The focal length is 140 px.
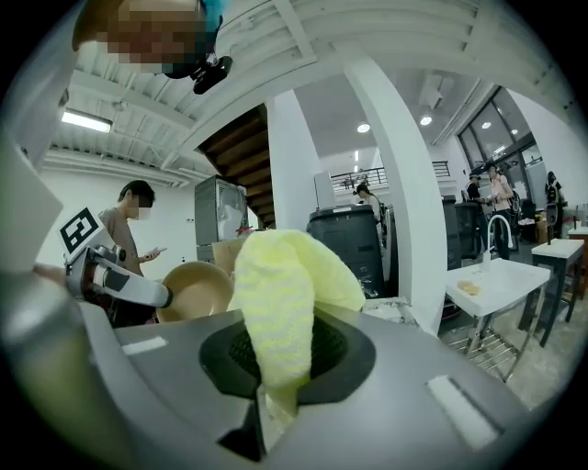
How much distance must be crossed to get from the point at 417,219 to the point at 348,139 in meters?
5.75

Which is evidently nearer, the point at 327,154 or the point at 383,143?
the point at 383,143

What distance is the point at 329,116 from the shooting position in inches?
145.18

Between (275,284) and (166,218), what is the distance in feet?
11.23

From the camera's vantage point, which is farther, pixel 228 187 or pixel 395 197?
pixel 228 187

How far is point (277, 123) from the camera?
1.16 metres

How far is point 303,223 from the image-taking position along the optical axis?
1506 mm

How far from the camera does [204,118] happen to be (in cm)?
124.4

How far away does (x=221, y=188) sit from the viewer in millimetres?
1576

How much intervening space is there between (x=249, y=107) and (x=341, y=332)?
6.537 feet

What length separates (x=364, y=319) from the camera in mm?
69

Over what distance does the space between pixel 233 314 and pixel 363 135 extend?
21.378 ft

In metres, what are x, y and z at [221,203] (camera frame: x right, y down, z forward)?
(-0.864, -0.351, 1.548)

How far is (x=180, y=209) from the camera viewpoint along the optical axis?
2.57 meters

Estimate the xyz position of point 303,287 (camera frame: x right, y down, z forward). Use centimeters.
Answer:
(0.6, 3.3, 7.9)

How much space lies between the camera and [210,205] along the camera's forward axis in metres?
1.50

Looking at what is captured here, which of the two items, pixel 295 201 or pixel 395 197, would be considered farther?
pixel 295 201
